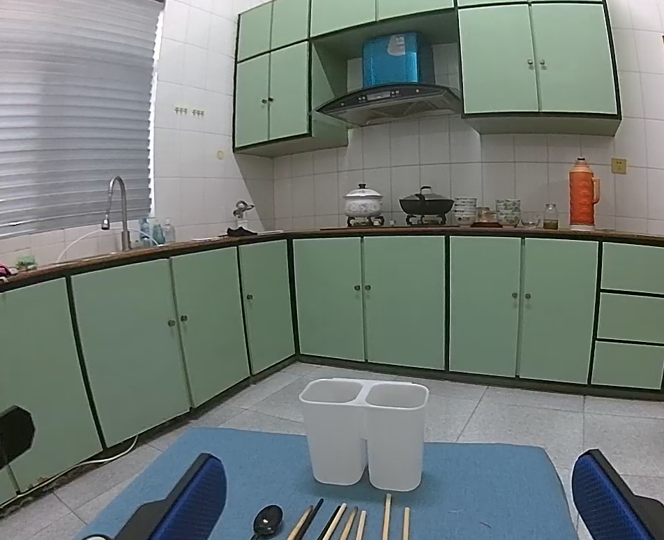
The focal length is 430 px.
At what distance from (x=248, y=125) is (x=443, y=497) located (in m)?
2.607

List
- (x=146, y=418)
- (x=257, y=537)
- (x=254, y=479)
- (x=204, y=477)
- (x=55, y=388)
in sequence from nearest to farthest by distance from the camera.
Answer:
(x=204, y=477) < (x=257, y=537) < (x=254, y=479) < (x=55, y=388) < (x=146, y=418)

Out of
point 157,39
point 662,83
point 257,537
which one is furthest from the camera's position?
point 157,39

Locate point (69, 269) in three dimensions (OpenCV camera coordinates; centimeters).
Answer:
(-95.1, -3.6, 133.3)

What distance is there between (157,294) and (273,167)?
1696 mm

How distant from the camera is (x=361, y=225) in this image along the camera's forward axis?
2.453 metres

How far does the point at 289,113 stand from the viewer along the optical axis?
2.481 m

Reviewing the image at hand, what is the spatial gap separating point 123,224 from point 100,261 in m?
0.568

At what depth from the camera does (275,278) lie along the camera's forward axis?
2.371 meters

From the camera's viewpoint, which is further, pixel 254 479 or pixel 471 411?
pixel 471 411

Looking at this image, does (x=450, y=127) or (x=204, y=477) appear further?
(x=450, y=127)

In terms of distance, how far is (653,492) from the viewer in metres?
0.915

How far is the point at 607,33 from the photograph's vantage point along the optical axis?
4.937 ft

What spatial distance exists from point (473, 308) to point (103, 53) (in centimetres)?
236.1

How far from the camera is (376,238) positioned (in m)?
2.181

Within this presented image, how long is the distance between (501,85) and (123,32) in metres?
2.031

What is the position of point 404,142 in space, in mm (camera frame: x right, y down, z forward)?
(433, -808, 2587)

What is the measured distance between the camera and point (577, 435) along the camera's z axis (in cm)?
135.5

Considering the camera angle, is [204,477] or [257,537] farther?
[257,537]

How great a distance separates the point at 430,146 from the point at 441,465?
7.469 feet

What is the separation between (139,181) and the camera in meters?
2.143

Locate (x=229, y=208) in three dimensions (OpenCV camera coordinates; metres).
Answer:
(-0.673, -0.407, 2.741)

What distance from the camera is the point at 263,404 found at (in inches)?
76.24
